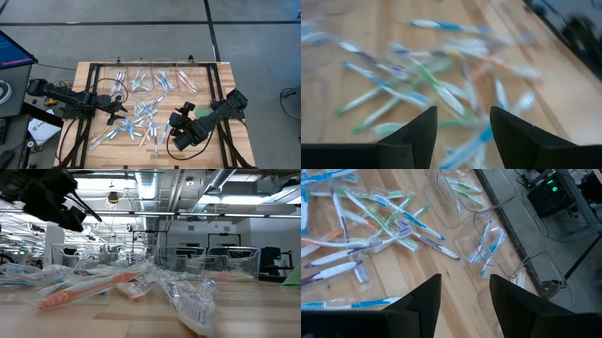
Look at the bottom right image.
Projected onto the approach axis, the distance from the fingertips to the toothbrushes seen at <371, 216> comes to 23.0 cm.
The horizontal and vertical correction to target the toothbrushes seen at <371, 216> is 17.8 cm left and 1.8 cm up.
